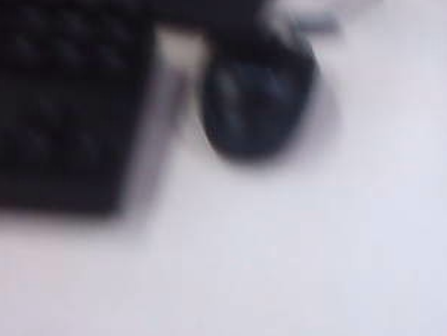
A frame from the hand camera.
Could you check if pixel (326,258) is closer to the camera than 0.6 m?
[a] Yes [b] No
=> [a] Yes
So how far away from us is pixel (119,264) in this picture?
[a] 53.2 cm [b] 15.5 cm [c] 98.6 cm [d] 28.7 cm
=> [d] 28.7 cm
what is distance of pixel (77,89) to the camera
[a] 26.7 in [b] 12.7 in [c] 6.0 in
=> [b] 12.7 in
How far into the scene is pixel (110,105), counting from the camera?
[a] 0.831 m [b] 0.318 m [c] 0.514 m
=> [b] 0.318 m
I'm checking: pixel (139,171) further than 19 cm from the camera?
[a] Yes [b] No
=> [a] Yes
